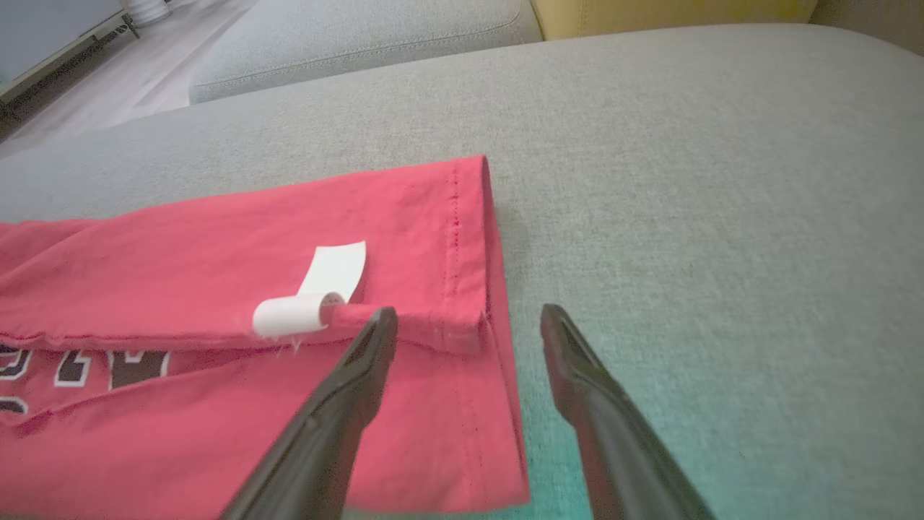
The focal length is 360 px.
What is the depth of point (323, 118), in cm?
27.0
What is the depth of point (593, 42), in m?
0.307
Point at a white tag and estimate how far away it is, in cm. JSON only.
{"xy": [286, 315], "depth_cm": 12.3}
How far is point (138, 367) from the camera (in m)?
0.153
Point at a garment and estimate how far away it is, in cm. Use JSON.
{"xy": [136, 443], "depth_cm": 13.3}
